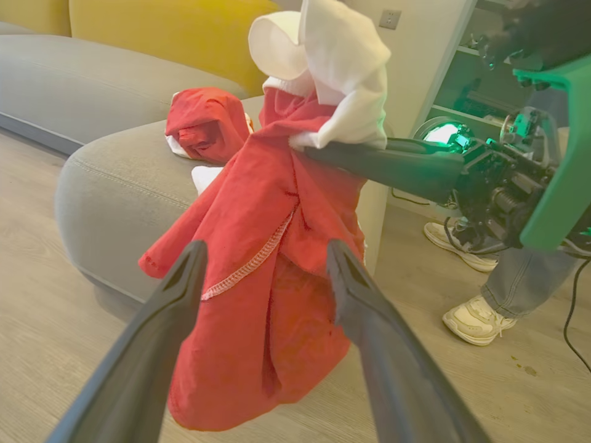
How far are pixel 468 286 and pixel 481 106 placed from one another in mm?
984

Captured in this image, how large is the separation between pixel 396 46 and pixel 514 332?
4.706 feet

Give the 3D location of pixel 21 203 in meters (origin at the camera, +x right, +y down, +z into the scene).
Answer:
(-0.837, -0.054, 0.843)

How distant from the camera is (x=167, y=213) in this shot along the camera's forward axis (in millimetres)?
448

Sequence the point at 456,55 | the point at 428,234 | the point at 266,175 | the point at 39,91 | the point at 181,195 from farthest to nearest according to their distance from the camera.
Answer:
the point at 456,55 > the point at 428,234 > the point at 39,91 > the point at 181,195 > the point at 266,175

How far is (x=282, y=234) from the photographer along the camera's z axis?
0.617ft

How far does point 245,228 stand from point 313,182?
0.050 metres

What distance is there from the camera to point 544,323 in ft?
3.234

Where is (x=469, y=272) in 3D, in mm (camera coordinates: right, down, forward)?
(633, 185, 1141)

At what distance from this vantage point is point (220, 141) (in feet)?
1.543

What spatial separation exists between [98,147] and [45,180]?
0.694 meters

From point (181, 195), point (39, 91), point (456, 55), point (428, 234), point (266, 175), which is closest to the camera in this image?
point (266, 175)

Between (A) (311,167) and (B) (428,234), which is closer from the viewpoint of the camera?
(A) (311,167)

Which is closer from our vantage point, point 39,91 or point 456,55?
point 39,91

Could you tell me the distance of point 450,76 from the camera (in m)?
1.519

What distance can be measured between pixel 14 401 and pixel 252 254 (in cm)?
59.1

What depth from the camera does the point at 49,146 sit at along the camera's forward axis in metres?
1.072

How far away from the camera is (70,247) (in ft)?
1.795

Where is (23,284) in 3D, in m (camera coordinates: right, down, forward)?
(-0.620, 0.145, 0.633)

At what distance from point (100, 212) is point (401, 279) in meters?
0.874

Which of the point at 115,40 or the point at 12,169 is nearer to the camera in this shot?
the point at 12,169

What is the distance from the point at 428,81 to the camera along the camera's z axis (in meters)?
1.616

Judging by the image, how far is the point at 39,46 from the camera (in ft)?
3.401
